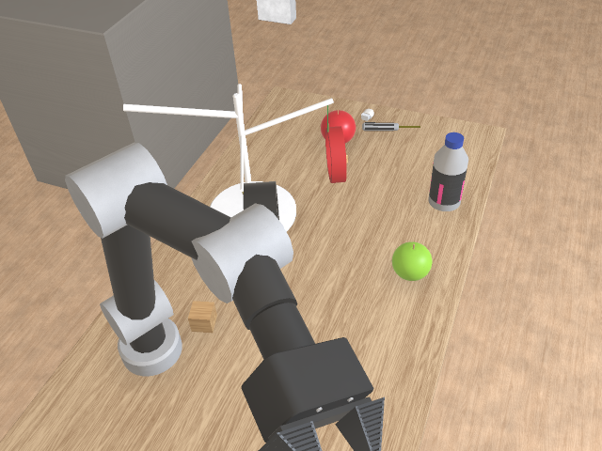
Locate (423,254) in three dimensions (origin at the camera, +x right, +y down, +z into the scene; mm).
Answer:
(191, 45, 958)

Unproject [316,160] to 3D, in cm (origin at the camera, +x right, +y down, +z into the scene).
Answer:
(3.1, -13.0, 122.1)

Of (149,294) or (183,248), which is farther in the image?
(149,294)

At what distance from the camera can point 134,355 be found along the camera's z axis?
871mm

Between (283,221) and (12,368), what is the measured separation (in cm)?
110.2

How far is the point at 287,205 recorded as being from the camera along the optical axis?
3.643ft

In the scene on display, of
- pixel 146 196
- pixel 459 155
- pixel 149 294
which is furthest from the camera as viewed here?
pixel 459 155

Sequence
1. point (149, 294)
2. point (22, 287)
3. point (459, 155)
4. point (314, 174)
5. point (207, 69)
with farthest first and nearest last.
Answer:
point (207, 69) → point (22, 287) → point (314, 174) → point (459, 155) → point (149, 294)

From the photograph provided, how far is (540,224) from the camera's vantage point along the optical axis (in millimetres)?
2051

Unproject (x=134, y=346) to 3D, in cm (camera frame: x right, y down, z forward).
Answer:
(-23.4, 17.0, 86.5)

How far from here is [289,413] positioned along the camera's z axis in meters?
0.47

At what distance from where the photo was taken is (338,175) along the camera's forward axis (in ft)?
3.29

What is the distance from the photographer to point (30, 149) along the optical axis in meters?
2.20

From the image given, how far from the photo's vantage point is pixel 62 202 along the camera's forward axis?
2234mm

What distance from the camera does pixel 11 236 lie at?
6.954 feet

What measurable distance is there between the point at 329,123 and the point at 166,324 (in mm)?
528

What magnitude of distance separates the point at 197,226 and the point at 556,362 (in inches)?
55.72

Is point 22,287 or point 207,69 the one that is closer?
point 22,287

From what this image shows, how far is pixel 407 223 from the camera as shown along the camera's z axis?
108.5 cm

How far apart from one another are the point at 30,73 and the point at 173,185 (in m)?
0.60

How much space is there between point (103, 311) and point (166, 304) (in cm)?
8.7

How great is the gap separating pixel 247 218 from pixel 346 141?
2.274ft
